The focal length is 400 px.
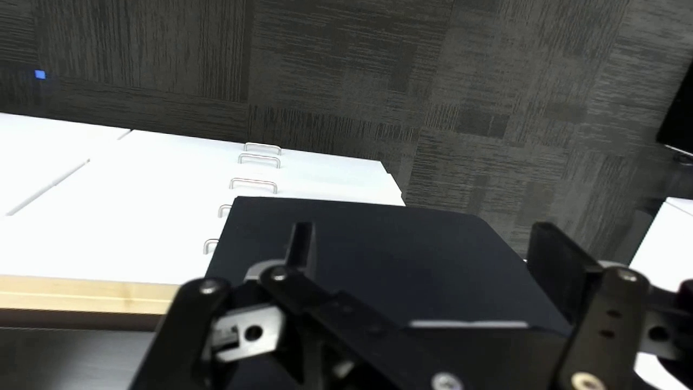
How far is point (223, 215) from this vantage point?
0.822 metres

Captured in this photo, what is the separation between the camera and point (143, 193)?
85.8cm

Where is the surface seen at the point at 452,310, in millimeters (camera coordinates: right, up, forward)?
(88, -98, 339)

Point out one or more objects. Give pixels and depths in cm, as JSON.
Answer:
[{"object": "black drawer", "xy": [390, 248], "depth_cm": 41.7}]

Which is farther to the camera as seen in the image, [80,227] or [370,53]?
[370,53]

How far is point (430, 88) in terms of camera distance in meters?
1.429

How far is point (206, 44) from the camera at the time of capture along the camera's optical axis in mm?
1269

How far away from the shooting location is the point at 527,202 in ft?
5.596

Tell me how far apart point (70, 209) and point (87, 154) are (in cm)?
31.6

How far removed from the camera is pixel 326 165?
123.1cm

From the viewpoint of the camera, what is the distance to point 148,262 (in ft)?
2.100

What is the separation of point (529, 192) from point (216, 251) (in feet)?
5.220

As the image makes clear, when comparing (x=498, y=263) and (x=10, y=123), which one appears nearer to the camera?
(x=498, y=263)

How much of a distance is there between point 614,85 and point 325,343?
1.829m

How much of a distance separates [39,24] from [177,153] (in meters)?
0.601

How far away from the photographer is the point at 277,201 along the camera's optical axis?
1.572ft

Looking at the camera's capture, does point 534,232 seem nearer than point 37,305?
Yes

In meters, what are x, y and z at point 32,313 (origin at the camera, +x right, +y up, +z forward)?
(-0.427, -0.157, 0.535)
